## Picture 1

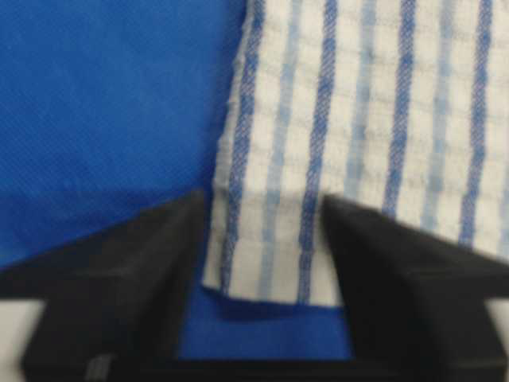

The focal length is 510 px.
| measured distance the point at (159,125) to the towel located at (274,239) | 5.4 cm |
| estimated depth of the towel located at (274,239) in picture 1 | 16.6 cm |
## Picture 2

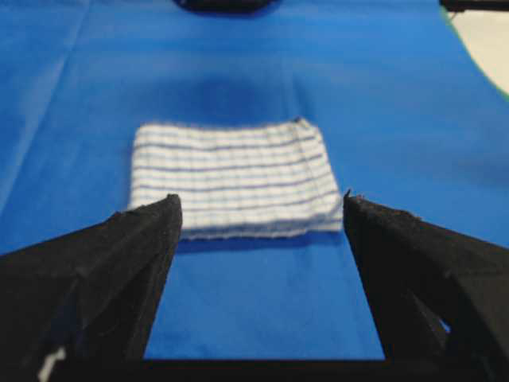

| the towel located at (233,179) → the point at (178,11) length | 36.7 cm |
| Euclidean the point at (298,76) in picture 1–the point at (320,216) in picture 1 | 4.7 cm |
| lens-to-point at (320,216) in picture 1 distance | 16.5 cm |
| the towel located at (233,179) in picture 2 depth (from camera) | 46.3 cm |
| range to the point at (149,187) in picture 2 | 44.5 cm |
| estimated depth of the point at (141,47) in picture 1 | 16.9 cm |
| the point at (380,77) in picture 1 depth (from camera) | 17.4 cm |
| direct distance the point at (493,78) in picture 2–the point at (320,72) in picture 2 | 22.0 cm |
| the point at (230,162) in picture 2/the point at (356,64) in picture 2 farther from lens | The point at (356,64) in picture 2 |
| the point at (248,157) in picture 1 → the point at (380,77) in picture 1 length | 5.5 cm |
